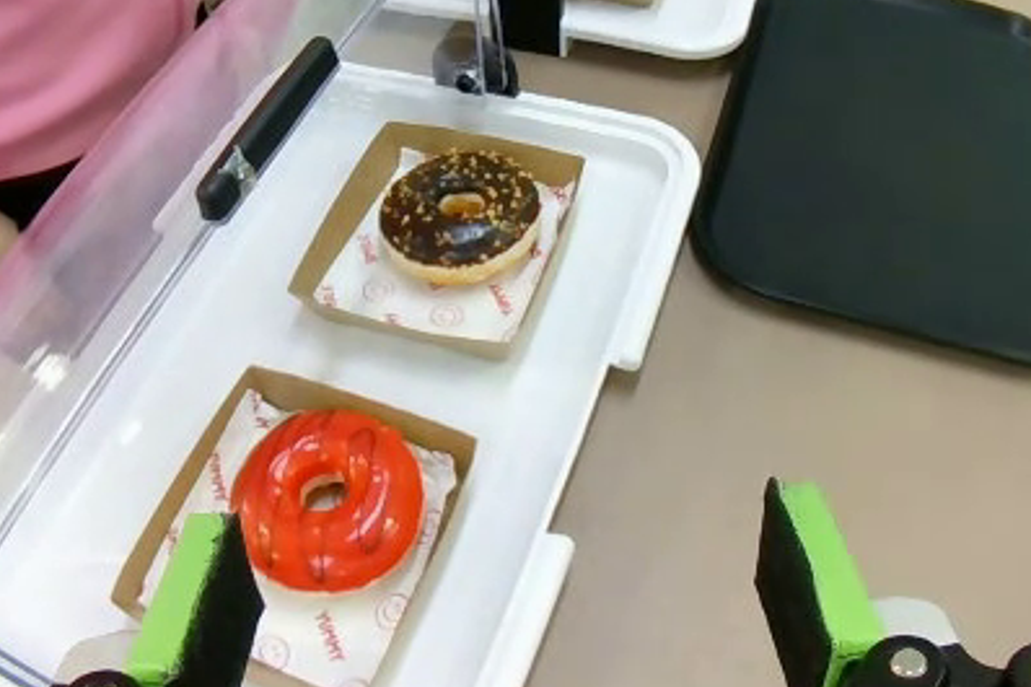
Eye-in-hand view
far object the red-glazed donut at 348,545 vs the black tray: The black tray
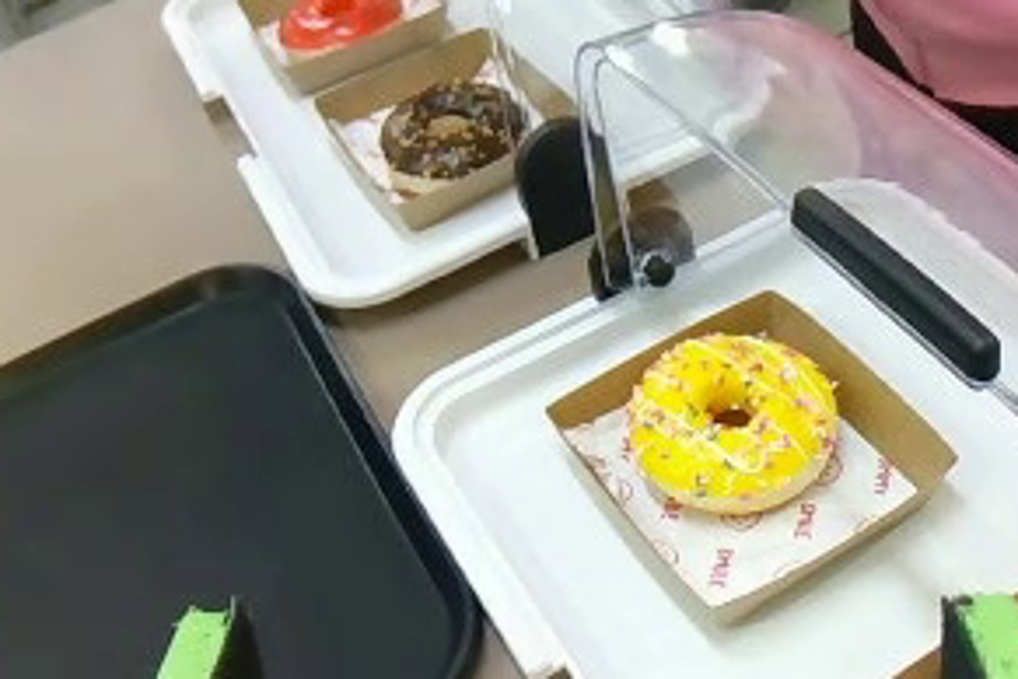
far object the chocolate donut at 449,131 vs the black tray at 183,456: The chocolate donut
